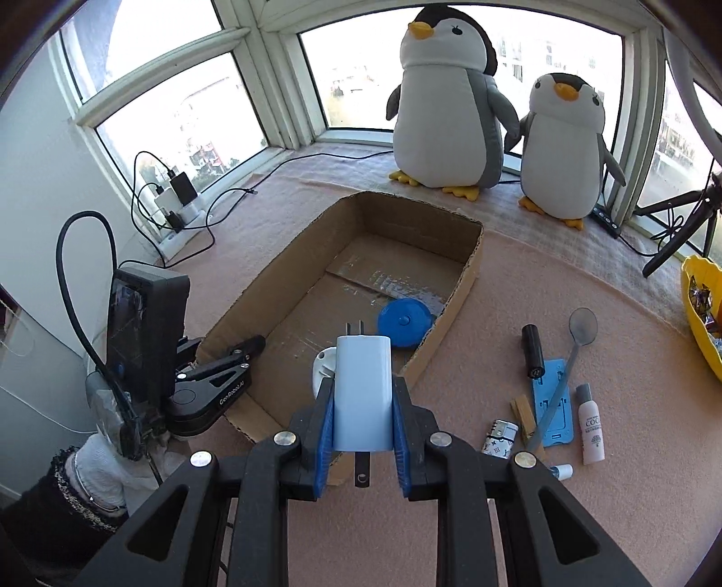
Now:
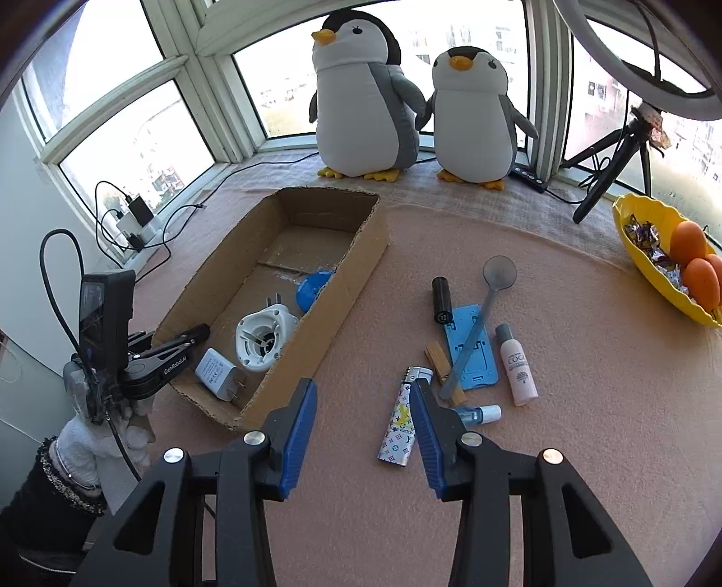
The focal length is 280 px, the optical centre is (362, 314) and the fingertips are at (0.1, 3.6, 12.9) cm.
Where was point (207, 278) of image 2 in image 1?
[268, 284]
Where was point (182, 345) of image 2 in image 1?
[239, 366]
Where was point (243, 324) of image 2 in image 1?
[323, 358]
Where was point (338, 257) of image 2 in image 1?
[426, 283]
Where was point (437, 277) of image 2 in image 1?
[528, 323]
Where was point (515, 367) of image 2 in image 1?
[591, 430]
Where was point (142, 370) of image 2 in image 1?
[192, 400]
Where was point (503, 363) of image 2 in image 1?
[579, 423]
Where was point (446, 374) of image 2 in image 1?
[531, 432]
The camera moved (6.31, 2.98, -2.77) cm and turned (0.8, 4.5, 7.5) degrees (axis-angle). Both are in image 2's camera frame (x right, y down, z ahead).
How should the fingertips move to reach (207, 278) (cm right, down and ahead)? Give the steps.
Same point in image 1: (268, 284)
Lens distortion: too large to triangulate
Depth ≈ 28.9 cm
Right of the camera ≈ -18.1 cm
Down from the camera ≈ -4.2 cm
Offset = (right, down, depth) − fingertips = (-18.1, -4.2, 28.9) − (0.1, 3.6, 12.9) = (-18.2, -7.8, 16.0) cm
Between the fingers? no
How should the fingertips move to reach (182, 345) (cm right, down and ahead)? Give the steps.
Same point in image 1: (239, 366)
Lens distortion: significant, but it mostly cancels in the depth
Corrected for the turn = (239, 366) rotated by (-0.8, -4.5, -7.5) degrees = (220, 390)
Disparity in y = 390 − 345 = 45 px
Pixels from centre = 390 − 314 = 76 px
Depth = (focal length × move down − pixels from centre × move ahead) ÷ disparity = (280 × 2.98 − 76 × (-2.77)) ÷ 45 = (834.4 − (-210.52)) ÷ 45 = 1044.92 ÷ 45 = 23.2 cm
Right of the camera ≈ -17.6 cm
Down from the camera ≈ 3.0 cm
Offset = (right, down, depth) − fingertips = (-17.6, 3.0, 23.2) − (0.1, 3.6, 12.9) = (-17.7, -0.6, 10.3) cm
Between the fingers? no
